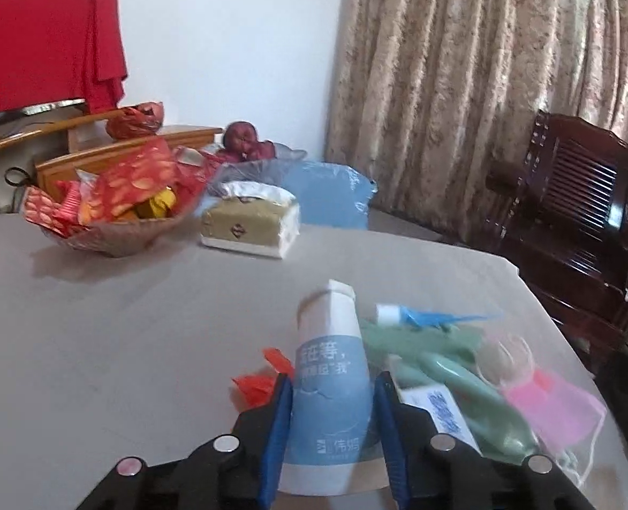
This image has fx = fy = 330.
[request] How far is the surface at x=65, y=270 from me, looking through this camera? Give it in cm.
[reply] Looks like 36.1 centimeters.
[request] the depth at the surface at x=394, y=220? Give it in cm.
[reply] It's roughly 217.1 centimeters from the lens.
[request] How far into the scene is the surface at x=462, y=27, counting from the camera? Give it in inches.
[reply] The camera is 62.2 inches from the surface at x=462, y=27.
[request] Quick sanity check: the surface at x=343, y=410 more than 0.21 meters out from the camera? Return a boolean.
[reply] false
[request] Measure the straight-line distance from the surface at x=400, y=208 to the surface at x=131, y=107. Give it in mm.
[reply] Straight line: 1800 millimeters.
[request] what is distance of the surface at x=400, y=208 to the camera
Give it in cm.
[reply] Estimated at 225.8 centimeters.
